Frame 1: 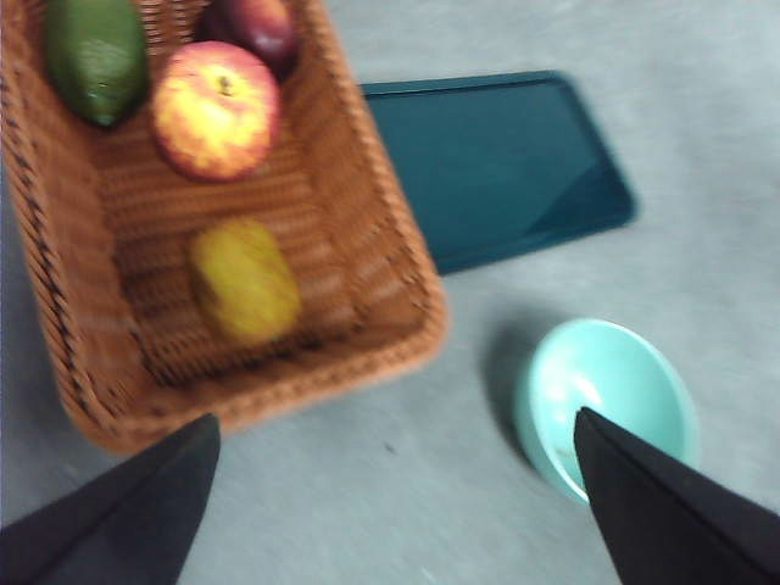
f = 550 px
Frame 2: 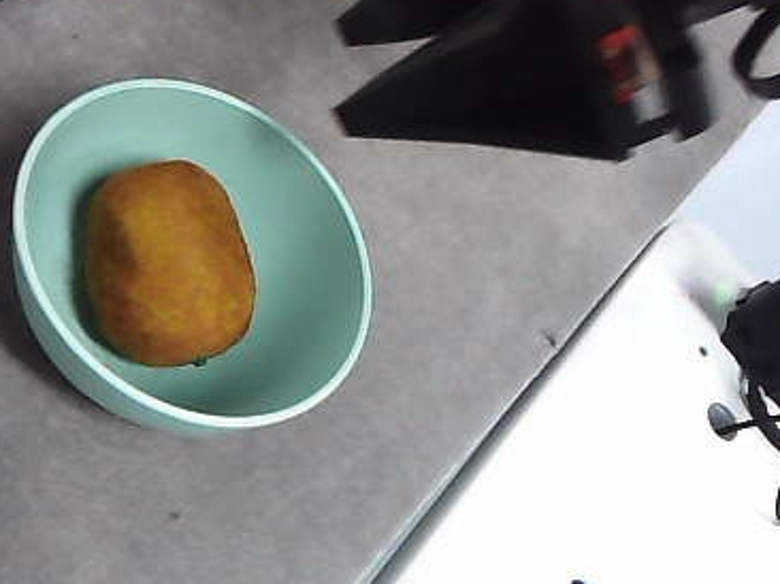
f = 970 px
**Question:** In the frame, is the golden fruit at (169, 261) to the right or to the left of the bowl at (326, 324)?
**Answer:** left

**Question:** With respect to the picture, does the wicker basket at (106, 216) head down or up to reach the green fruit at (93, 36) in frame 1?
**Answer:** up

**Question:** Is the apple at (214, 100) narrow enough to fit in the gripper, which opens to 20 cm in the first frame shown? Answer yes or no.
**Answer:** yes

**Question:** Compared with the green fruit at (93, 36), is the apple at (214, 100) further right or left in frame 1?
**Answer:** right

